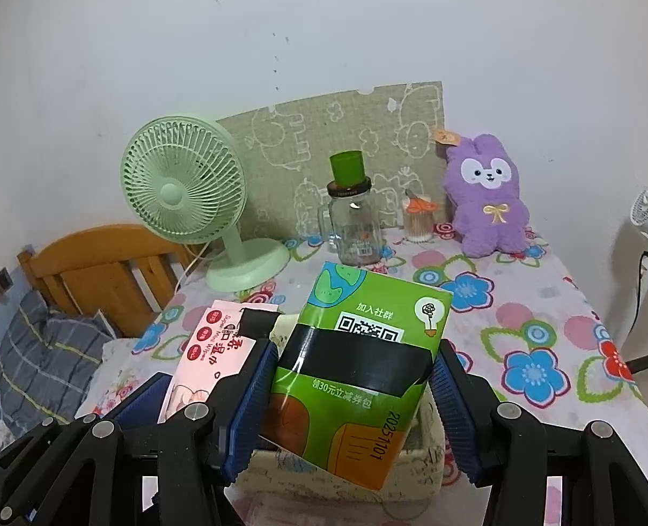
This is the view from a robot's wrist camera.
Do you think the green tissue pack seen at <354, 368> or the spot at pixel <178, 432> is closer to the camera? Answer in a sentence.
Pretty sure it's the spot at pixel <178, 432>.
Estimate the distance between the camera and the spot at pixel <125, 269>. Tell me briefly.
Somewhere near 842 mm.
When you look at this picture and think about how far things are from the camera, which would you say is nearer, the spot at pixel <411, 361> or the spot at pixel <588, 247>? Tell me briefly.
The spot at pixel <411, 361>, I think.
